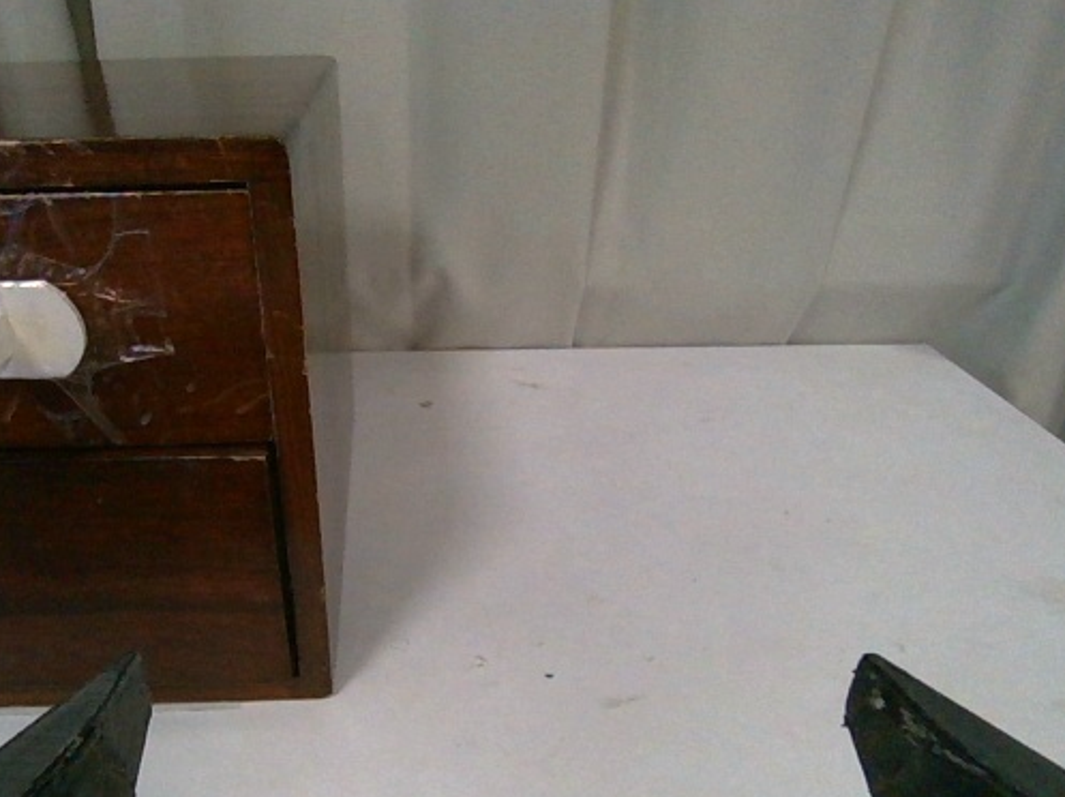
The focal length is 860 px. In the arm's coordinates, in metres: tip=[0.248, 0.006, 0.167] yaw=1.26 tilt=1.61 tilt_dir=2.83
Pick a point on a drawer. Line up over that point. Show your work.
Drawer: pixel (187, 281)
Spot straight below the gripper: below the picture
Error right in the picture ≈ -0.074 m
Error up in the picture ≈ 0.169 m
Picture right, in the arm's axes = (cos(yaw), sin(yaw)) = (cos(1.26), sin(1.26)) = (0.306, 0.952)
Picture up, in the arm's axes = (-sin(yaw), cos(yaw)) = (-0.952, 0.306)
Move = error right * picture right + error up * picture up = -0.074 * (0.306, 0.952) + 0.169 * (-0.952, 0.306) = (-0.184, -0.019) m
New position = tip + move = (0.248, 0.006) + (-0.184, -0.019) = (0.064, -0.013) m
Length of the move = sqrt((-0.184)^2 + (-0.019)^2) = 0.185 m
Lined up to begin with (within 0.02 m)? 0.185 >= 0.02, so no
